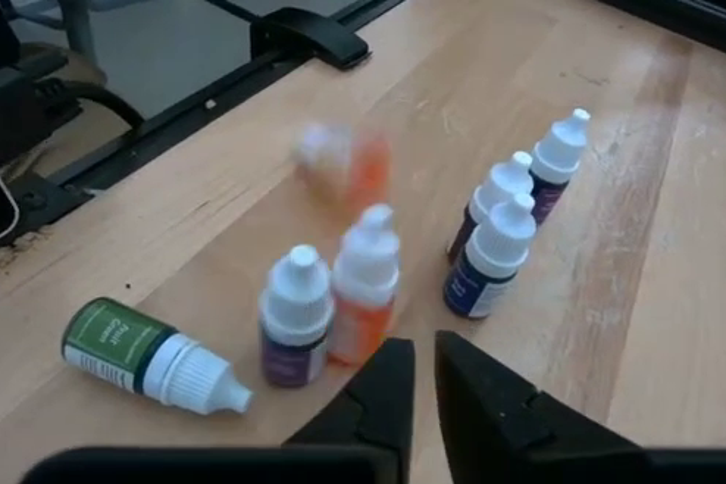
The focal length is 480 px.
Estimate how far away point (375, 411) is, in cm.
6.7
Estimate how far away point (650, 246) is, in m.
0.201
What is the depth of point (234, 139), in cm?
19.5
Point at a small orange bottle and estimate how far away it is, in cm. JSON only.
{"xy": [366, 271], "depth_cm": 11.3}
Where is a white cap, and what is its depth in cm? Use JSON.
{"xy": [559, 149], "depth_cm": 16.8}
